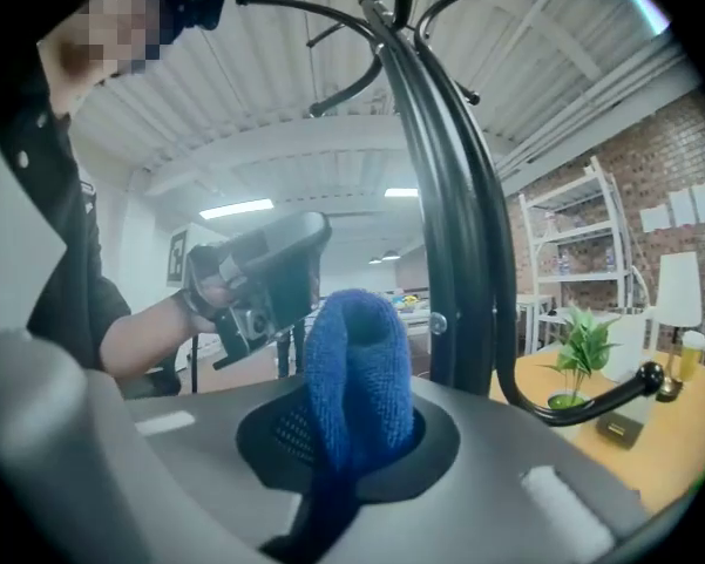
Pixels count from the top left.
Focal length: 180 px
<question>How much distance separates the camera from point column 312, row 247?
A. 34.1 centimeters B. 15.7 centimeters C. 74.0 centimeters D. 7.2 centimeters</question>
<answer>B</answer>
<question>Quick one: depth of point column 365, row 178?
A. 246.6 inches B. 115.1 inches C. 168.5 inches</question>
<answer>B</answer>
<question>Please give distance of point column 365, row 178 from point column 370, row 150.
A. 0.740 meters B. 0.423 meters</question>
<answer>A</answer>
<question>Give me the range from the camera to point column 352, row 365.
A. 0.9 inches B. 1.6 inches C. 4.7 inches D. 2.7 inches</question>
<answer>D</answer>
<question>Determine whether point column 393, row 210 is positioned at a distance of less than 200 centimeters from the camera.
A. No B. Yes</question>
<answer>A</answer>
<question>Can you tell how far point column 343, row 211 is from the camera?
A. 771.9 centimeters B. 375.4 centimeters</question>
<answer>B</answer>
